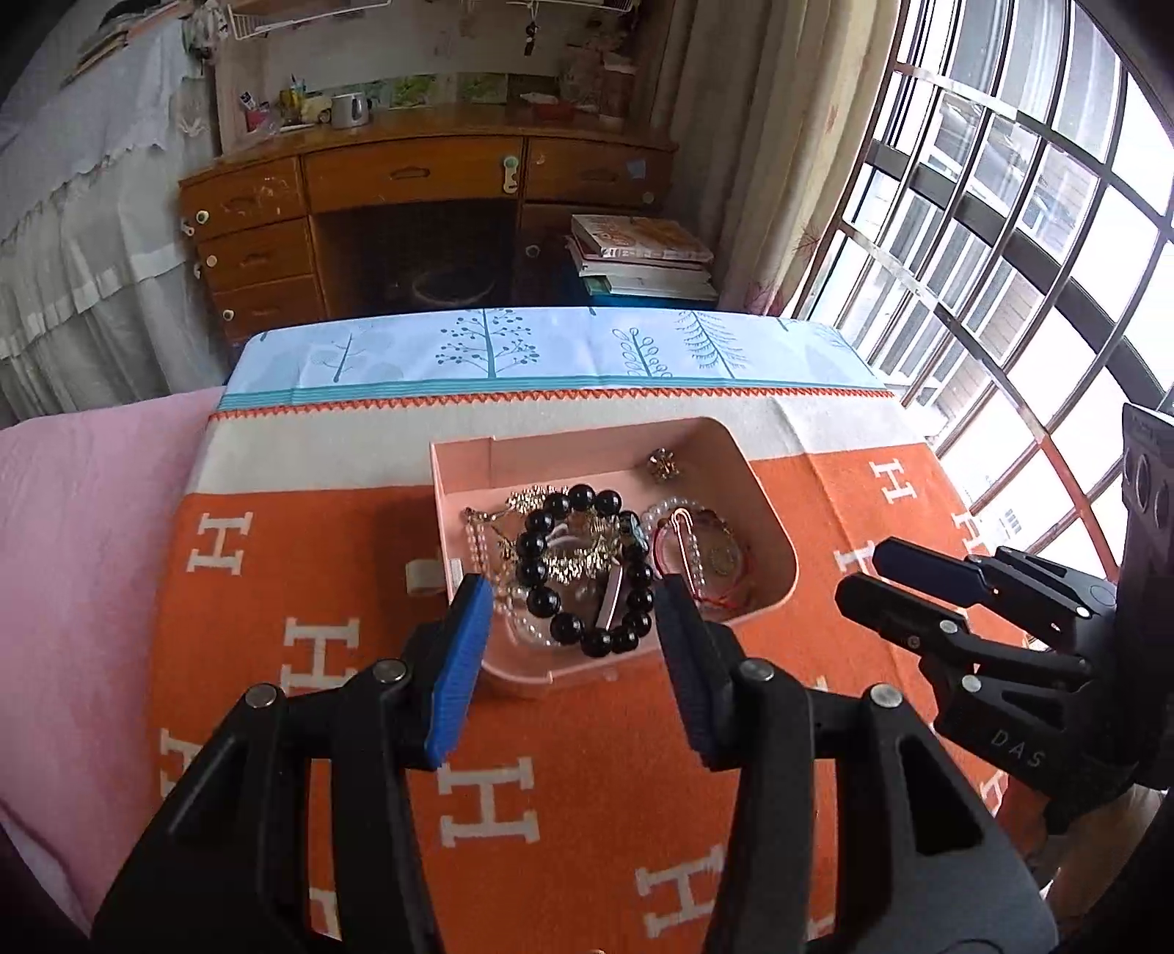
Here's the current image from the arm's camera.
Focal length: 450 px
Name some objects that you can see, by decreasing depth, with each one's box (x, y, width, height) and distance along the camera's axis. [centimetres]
1. wooden desk: [180, 105, 495, 236], 77.0 cm
2. stack of books: [567, 214, 151, 91], 76.1 cm
3. metal mug: [331, 93, 40, 35], 71.2 cm
4. pink plastic tray: [431, 418, 367, 278], 25.9 cm
5. black bead bracelet: [516, 484, 138, 174], 19.0 cm

